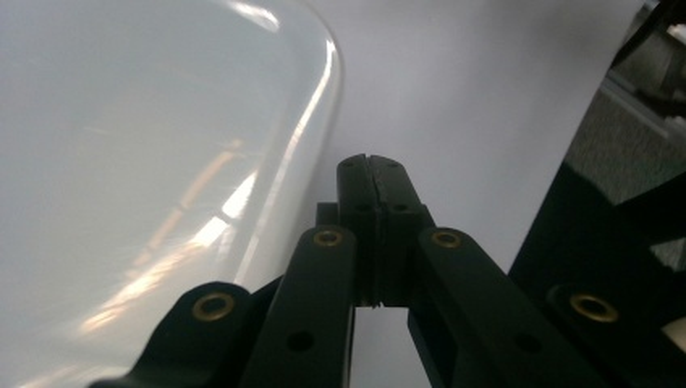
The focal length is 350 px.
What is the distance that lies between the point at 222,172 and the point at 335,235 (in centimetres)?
8.7

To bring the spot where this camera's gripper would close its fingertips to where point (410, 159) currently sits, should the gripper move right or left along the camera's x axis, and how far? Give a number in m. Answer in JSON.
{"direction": "right", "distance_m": 0.022}

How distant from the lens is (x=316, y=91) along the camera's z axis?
0.553 ft

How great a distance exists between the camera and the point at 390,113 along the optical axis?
0.569 feet

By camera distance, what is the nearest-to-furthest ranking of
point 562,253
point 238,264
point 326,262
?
point 326,262 < point 238,264 < point 562,253

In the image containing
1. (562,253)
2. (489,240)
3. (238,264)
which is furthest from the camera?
(562,253)

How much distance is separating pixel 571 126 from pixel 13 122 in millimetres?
264

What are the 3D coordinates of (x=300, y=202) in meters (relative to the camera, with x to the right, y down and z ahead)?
(-0.019, 0.004, 0.153)

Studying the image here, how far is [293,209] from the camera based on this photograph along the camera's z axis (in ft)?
0.499

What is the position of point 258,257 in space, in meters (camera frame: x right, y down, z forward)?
(-0.035, 0.026, 0.144)

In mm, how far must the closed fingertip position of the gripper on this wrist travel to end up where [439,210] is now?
64

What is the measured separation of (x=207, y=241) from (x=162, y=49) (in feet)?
0.299

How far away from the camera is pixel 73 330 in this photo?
126 mm

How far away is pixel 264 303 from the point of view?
68 mm

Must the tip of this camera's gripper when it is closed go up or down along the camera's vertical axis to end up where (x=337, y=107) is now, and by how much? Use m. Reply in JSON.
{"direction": "up", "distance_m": 0.044}

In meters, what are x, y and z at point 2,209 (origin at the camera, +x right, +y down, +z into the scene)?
(-0.128, 0.006, 0.131)

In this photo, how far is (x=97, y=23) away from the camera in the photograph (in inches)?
6.13

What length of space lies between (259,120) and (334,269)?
0.108 m

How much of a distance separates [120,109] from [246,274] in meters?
0.089

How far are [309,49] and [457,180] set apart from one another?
9.7 centimetres

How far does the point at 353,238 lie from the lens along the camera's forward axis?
8.0cm

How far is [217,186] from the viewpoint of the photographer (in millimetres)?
148

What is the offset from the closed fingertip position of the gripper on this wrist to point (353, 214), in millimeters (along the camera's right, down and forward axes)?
(-7, 3, -25)

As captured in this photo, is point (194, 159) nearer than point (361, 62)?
Yes

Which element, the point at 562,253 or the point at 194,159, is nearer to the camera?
the point at 194,159

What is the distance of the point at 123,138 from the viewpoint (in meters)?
0.146

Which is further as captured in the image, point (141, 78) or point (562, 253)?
point (562, 253)
